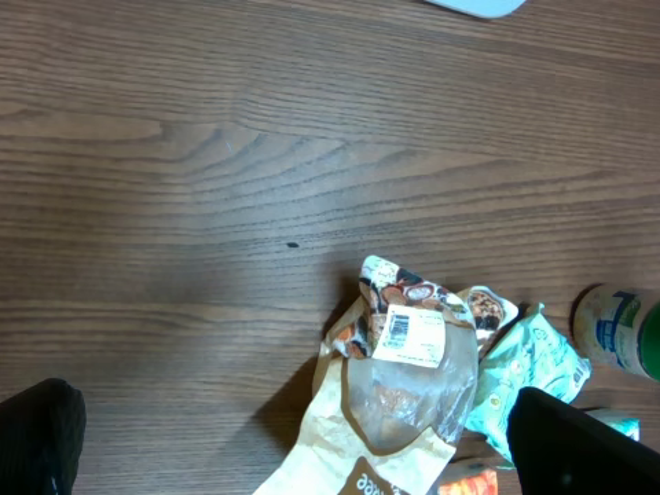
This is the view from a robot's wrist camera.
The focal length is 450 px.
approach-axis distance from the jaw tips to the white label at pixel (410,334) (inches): 6.5
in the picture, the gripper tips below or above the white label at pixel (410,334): below
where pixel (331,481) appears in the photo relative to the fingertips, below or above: below
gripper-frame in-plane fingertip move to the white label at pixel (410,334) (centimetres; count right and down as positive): (+7.7, +10.6)
